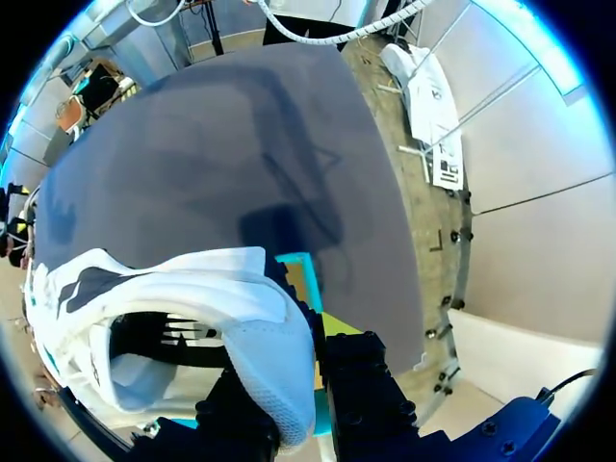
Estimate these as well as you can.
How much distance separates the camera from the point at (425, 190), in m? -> 1.242 m
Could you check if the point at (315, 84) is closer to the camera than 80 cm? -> Yes
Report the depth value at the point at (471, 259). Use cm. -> 112.9 cm
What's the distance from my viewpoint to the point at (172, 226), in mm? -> 359 mm
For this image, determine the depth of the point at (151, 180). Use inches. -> 14.3 in
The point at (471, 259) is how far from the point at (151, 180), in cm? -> 177.5 cm
